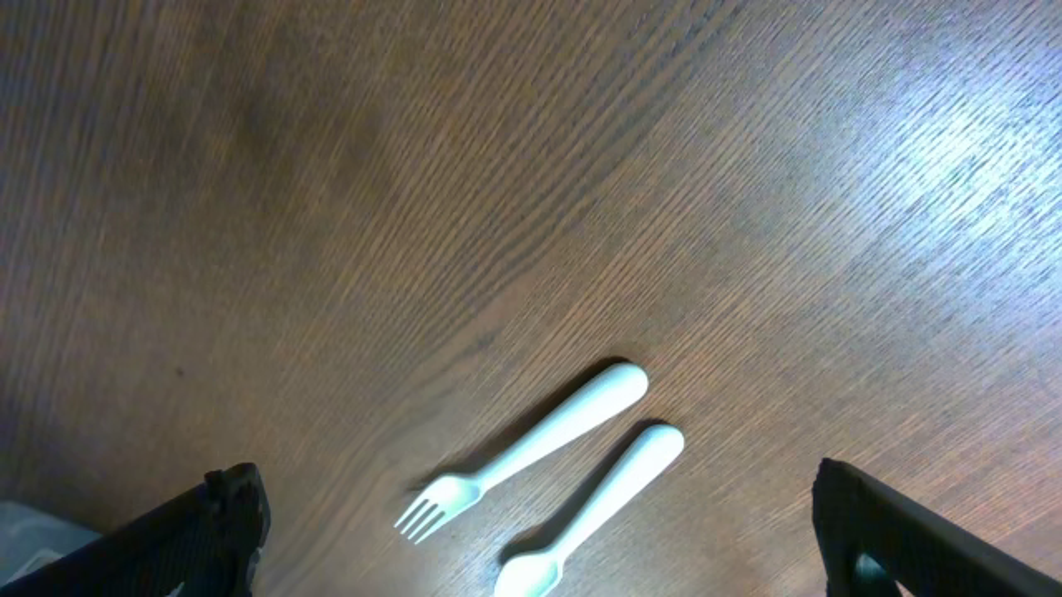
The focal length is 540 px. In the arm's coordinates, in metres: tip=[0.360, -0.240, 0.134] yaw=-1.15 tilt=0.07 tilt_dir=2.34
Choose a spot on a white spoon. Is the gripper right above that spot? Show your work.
White spoon: pixel (624, 478)
Where the gripper would land: (549, 232)
Offset right in the picture ≈ 0.041 m
Offset up in the picture ≈ -0.127 m
Picture right, in the arm's axes = (cos(yaw), sin(yaw)) = (cos(-1.15), sin(-1.15)) = (0.408, -0.913)
Picture up, in the arm's axes = (-sin(yaw), cos(yaw)) = (0.913, 0.408)
Move = offset right × picture right + offset up × picture up = 0.041 × (0.408, -0.913) + (-0.127) × (0.913, 0.408) = (-0.099, -0.089) m
New position = tip + move = (0.360, -0.240) + (-0.099, -0.089) = (0.261, -0.329) m
Length of the move = √((-0.099)² + (-0.089)²) = 0.133 m
Lined up (within 0.02 m)? 0.133 ≥ 0.02, so no
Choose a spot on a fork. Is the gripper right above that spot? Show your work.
Fork: pixel (614, 390)
Where the gripper would land: (549, 232)
Offset right in the picture ≈ 0.031 m
Offset up in the picture ≈ -0.073 m
Picture right, in the arm's axes = (cos(yaw), sin(yaw)) = (cos(-1.15), sin(-1.15)) = (0.408, -0.913)
Picture up, in the arm's axes = (-sin(yaw), cos(yaw)) = (0.913, 0.408)
Move = offset right × picture right + offset up × picture up = 0.031 × (0.408, -0.913) + (-0.073) × (0.913, 0.408) = (-0.054, -0.058) m
New position = tip + move = (0.360, -0.240) + (-0.054, -0.058) = (0.306, -0.298) m
Length of the move = √((-0.054)² + (-0.058)²) = 0.079 m
Lined up (within 0.02 m)? 0.079 ≥ 0.02, so no
